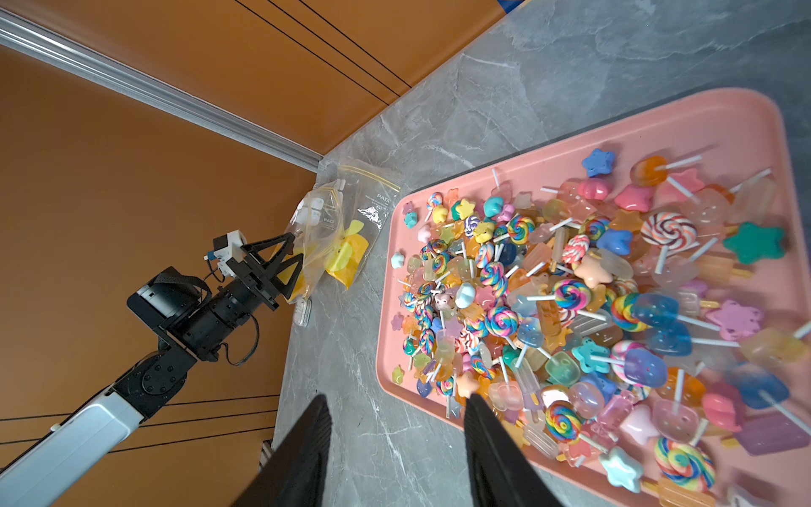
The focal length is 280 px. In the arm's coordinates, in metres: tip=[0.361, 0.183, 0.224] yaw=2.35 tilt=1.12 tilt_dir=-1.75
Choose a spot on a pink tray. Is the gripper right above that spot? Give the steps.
Pink tray: pixel (725, 124)
Where the gripper would land: (592, 388)
Offset right in the image ≈ 0.108 m
Offset up in the image ≈ 0.160 m
Image right, in the arm's axes = (cos(yaw), sin(yaw)) = (cos(2.35), sin(2.35)) = (-0.703, 0.711)
Image up, in the arm's axes = (-sin(yaw), cos(yaw)) = (-0.711, -0.703)
Move = offset right × image right + offset up × image up = 0.108 × (-0.703, 0.711) + 0.160 × (-0.711, -0.703) = (-0.190, -0.036) m
New position = tip + move = (0.361, 0.183) + (-0.190, -0.036) = (0.171, 0.147) m
Length of the move = √((-0.190)² + (-0.036)²) = 0.193 m
Lined up (within 0.02 m)? 0.193 ≥ 0.02, so no
